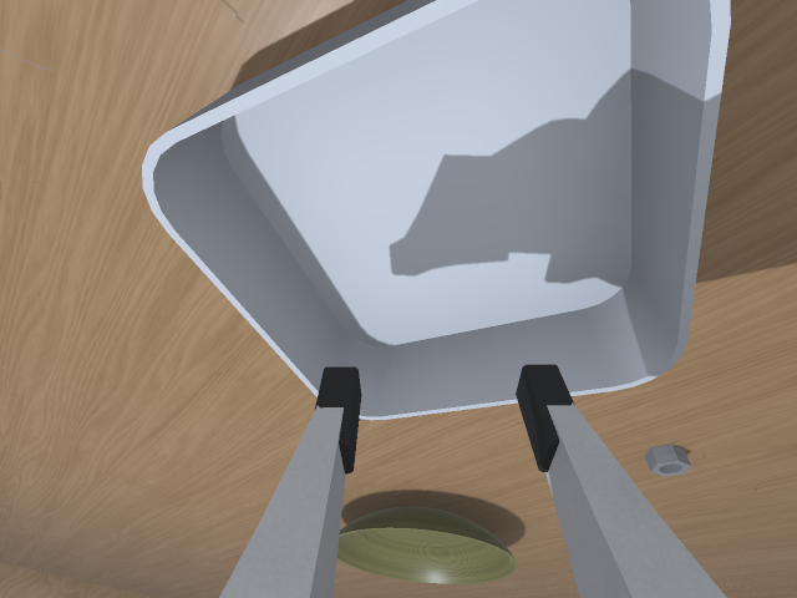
side-to-side offset of the nut from fingertips
[centimetres] -> Lining my fingers up with the nut takes a sideways move of 15.0 cm to the right.
How far do the fingertips need to slide left or right to match up with the tray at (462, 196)? [centimetres] -> The side offset from the fingertips to the tray works out to 1.0 cm to the right.
The gripper must shift which way to line up with pixel (590, 160), left or right? -> To center on pixel (590, 160), the arm must translate right.
Is pixel (196, 302) positioned to the left or right of the gripper in this frame? -> Horizontally, pixel (196, 302) is offset from the gripper to the left.
Teleop check — nudging the hand 10 cm forward, would it still be short of the bowl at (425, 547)? -> No.
